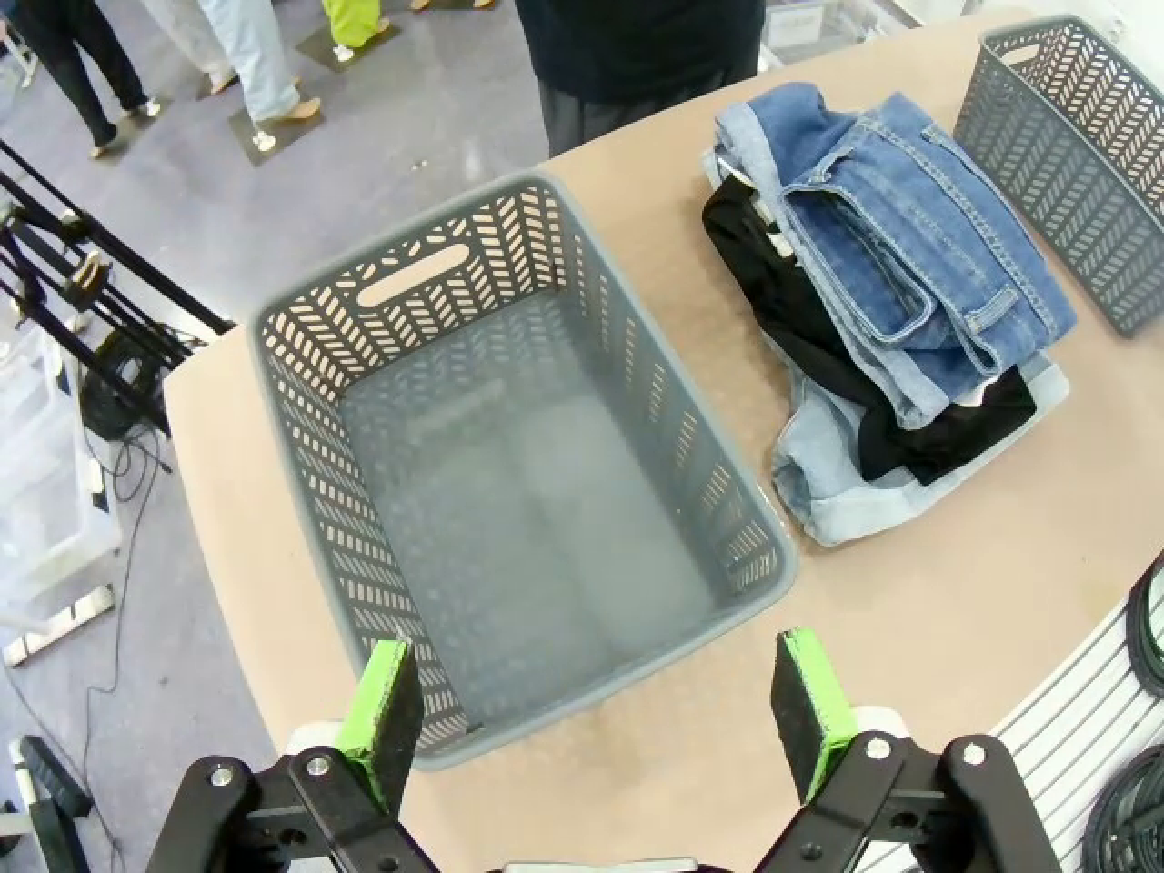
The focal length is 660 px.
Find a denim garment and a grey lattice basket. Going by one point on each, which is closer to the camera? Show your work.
Denim garment: at (939, 291), depth ≈ 35.3 cm
Grey lattice basket: at (528, 501), depth ≈ 45.5 cm
Comparison: 35.3 < 45.5
Closer: denim garment
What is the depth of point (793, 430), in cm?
42.3
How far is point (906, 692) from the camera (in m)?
0.389
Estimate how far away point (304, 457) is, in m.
0.368
